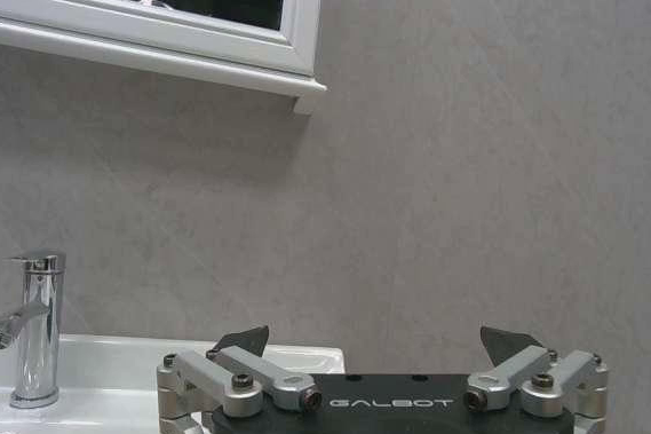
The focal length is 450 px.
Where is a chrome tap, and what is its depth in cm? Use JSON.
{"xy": [32, 323], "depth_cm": 53.9}
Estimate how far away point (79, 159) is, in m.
0.63
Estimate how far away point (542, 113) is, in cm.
80.5
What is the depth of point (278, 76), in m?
0.58
